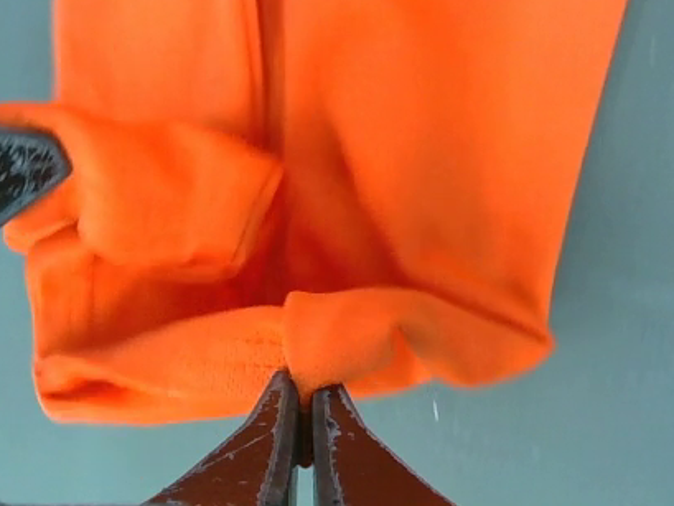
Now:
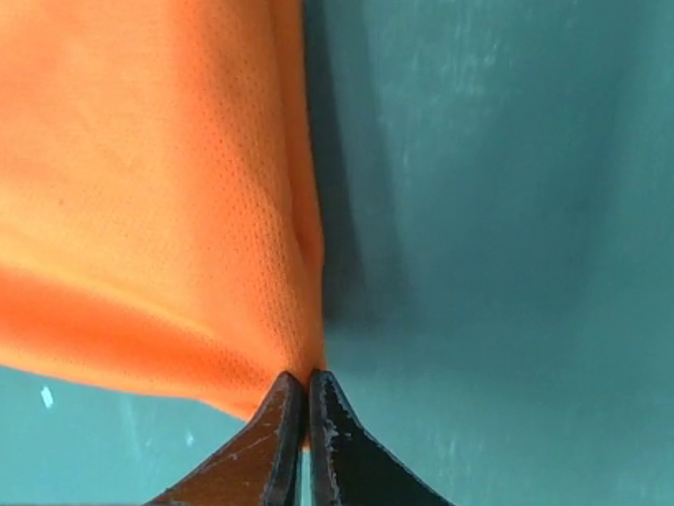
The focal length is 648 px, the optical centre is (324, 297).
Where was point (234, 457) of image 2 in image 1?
on the gripper
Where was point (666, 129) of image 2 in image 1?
out of view
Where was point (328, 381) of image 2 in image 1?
on the gripper
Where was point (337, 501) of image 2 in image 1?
on the gripper
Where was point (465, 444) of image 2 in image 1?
out of view
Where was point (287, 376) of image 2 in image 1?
on the gripper
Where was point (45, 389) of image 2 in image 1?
hidden
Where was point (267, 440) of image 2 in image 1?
on the gripper
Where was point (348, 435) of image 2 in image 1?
on the gripper
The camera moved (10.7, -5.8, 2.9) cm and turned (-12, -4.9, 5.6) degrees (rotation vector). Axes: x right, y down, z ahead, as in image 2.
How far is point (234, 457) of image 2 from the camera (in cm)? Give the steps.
Same point in image 1: it moves with the camera, so can't triangulate
Depth ≈ 9.3 cm
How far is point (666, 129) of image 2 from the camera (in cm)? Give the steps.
Same point in image 1: out of view, so can't triangulate
Depth ≈ 11.4 cm
